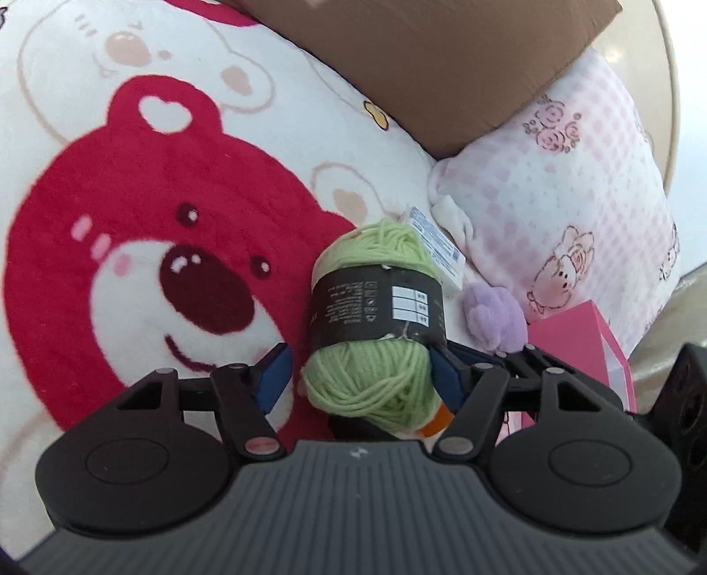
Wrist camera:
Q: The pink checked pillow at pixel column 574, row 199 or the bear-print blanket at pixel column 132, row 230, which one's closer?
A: Should be the bear-print blanket.
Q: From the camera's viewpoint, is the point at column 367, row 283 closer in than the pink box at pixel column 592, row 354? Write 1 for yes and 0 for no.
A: 1
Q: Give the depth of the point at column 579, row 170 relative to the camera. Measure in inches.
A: Approximately 13.2 in.
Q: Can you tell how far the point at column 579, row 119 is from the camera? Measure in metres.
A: The point at column 579, row 119 sits about 0.312 m away.
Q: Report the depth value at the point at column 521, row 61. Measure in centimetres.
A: Somewhere near 28.6 cm.
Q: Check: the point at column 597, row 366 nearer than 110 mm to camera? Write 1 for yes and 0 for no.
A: 0
